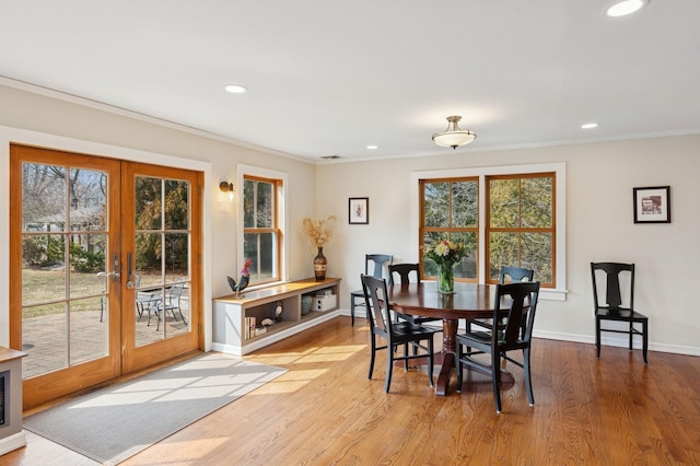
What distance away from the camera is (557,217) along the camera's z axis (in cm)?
492

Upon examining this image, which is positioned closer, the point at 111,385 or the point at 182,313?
the point at 111,385

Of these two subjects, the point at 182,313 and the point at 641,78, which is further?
the point at 182,313

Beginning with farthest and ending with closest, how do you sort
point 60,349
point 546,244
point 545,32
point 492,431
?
point 546,244 > point 60,349 > point 492,431 > point 545,32

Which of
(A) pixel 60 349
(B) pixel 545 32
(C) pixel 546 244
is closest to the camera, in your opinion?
(B) pixel 545 32

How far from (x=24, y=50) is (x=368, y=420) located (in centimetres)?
319

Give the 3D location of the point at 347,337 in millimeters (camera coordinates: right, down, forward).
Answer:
(-34, 1293, 5016)

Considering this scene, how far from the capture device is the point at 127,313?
12.2 feet

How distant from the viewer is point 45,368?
3.14 meters

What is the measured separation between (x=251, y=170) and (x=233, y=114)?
4.63 ft

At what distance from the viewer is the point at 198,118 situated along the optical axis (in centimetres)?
386

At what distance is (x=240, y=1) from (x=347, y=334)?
13.4 ft

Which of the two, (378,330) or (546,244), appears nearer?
(378,330)

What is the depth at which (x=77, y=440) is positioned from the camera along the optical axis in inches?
102

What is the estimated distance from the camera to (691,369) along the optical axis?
3.92 m

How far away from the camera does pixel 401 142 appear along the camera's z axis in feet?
16.4

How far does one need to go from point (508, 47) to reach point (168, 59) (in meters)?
2.02

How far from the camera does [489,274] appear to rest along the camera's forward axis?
17.5 ft

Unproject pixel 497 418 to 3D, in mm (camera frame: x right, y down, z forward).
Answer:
(1062, 1338, 2926)

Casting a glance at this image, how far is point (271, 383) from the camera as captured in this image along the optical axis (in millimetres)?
3574

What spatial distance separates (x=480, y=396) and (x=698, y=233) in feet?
10.2

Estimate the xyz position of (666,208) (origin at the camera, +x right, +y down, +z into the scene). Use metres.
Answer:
(3.44, -0.27, 4.40)

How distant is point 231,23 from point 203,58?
0.52 metres
